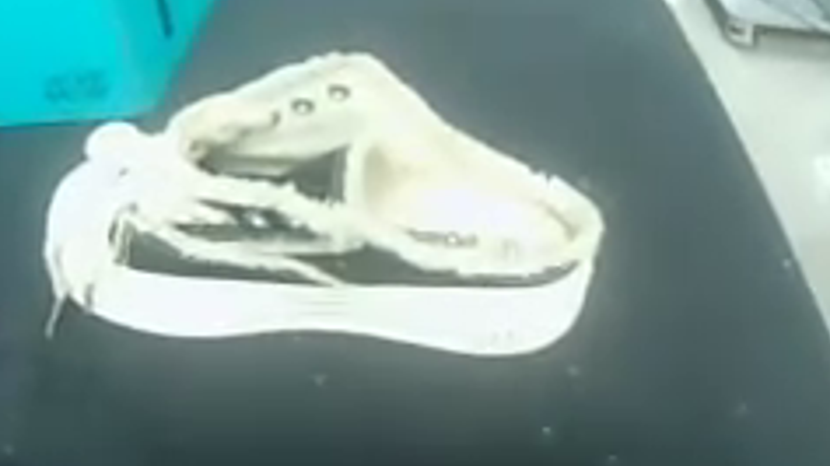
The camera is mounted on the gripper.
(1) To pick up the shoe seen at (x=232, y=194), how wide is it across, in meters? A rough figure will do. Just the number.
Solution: 0.12
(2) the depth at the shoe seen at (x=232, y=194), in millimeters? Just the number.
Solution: 274
